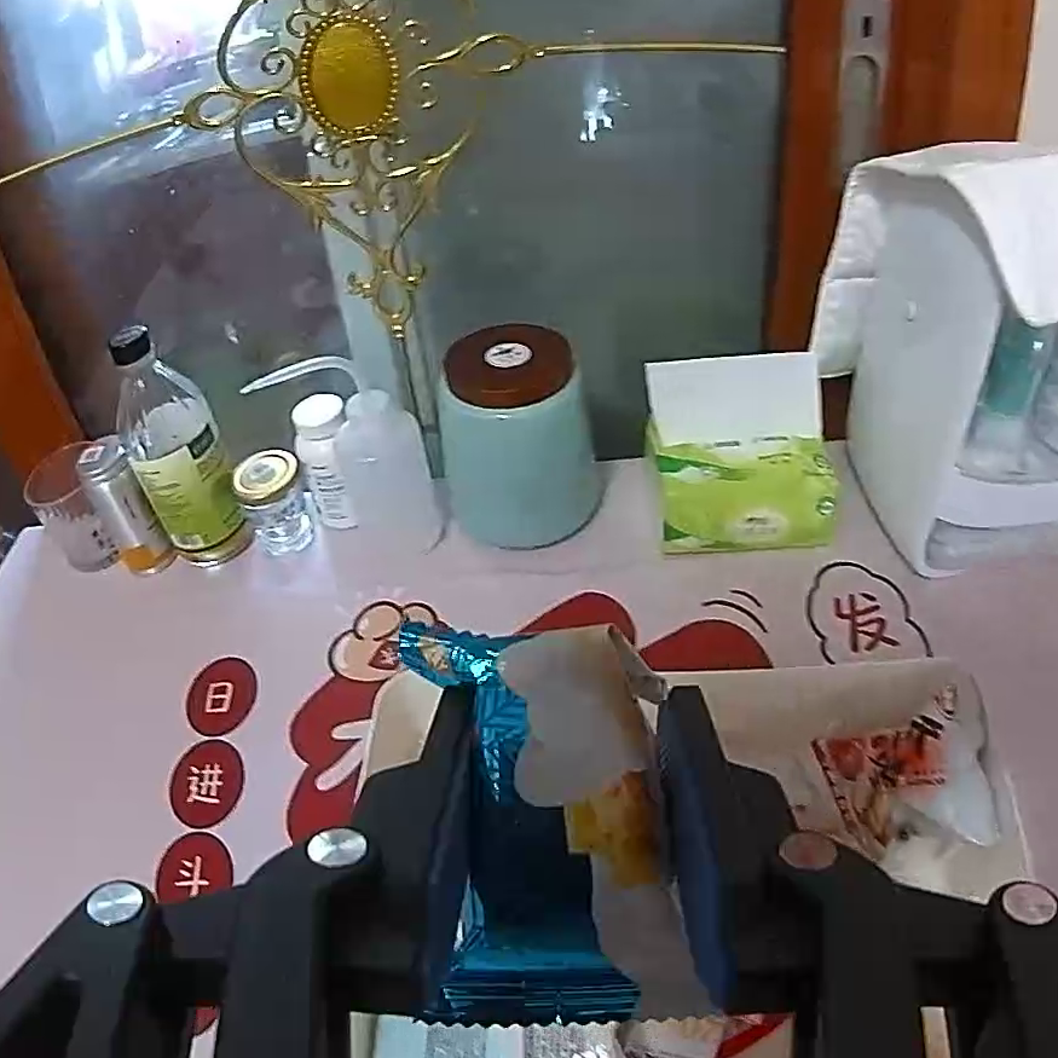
(1) I'm trying to figure out the layout here. Is the printed pink cover at (81,733) on the left or the right of the green tissue box at (746,479) in the photo?
Solution: left
(2) camera frame: the location of the teal canister at (522,443) relative to the printed pink cover at (81,733), as left/right, up/down, forward/back distances? Use mm. Positive means right and up and forward.
Solution: [321, 203, 40]
(3) If the robot picked up the white tray at (1006,799), would it need to carry it left or right to reach the blue foil snack packet?
Solution: left
(4) Would the teal canister be narrow enough to fit between fingers spread 200 millimeters apart? (Y/N)
Solution: Y
(5) The green tissue box at (746,479) remains still. In the picture, must the blue foil snack packet travel down or up to get to it?
Solution: up
(6) Compared with the white tray at (1006,799), is the green tissue box at (746,479) closer to the camera or farther from it?
Solution: farther
